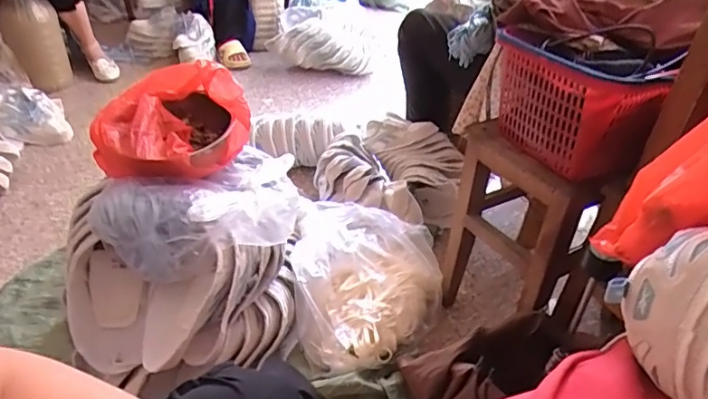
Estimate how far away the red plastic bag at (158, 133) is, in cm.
88.7
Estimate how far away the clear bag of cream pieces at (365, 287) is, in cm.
103.6
